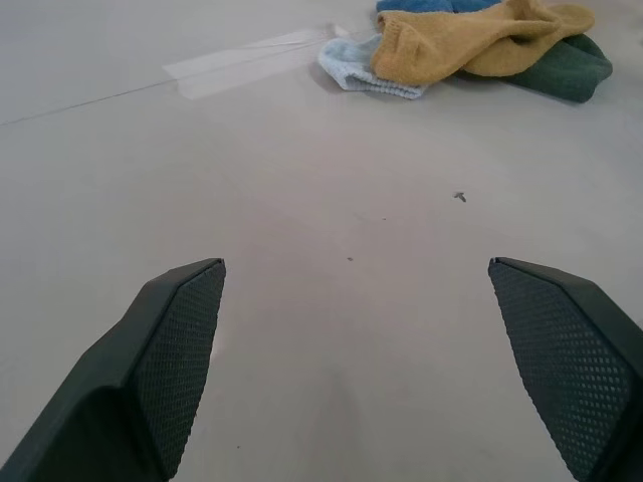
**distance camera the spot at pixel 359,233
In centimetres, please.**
21.2

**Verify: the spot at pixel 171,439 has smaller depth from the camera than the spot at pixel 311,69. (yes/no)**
Yes

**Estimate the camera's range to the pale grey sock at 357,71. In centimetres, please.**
31.7

